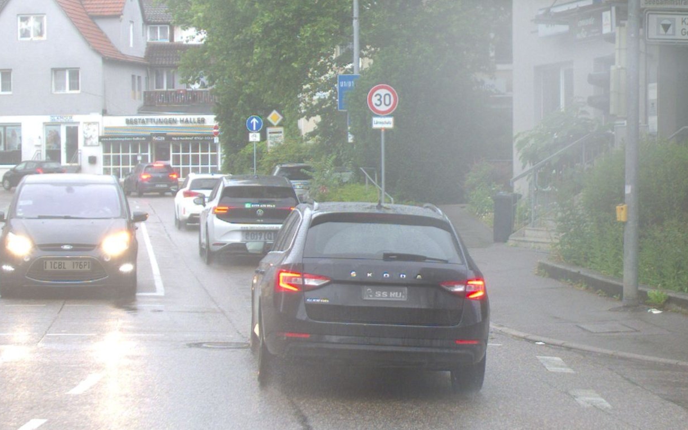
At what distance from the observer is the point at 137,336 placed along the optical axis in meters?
19.1

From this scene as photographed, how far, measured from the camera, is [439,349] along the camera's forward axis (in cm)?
1397

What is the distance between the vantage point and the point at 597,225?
2796cm

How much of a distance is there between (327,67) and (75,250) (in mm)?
35599

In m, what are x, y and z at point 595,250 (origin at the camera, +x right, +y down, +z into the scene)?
(3.64, 0.51, 27.84)

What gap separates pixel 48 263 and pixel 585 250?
26.5 feet

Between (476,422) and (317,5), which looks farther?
(317,5)

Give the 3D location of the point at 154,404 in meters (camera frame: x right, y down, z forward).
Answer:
(-1.36, 1.35, 13.77)

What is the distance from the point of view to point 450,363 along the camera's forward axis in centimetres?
1398

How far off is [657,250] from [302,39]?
25.8 m

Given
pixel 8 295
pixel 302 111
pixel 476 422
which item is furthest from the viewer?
pixel 302 111

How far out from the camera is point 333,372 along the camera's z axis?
16.0 m

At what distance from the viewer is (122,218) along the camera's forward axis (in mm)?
25403

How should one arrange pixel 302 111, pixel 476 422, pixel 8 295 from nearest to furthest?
1. pixel 476 422
2. pixel 8 295
3. pixel 302 111

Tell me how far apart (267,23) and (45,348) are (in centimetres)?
3399

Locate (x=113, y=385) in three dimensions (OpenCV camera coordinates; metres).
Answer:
(-1.78, 1.31, 14.86)

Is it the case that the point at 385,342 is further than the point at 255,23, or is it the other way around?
the point at 255,23

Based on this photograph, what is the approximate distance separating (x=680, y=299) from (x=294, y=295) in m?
9.87

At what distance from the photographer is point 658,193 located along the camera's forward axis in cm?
2720

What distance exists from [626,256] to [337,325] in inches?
489

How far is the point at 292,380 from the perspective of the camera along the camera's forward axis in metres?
14.0

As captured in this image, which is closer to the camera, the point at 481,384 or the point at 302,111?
the point at 481,384

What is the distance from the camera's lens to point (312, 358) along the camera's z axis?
45.7 ft
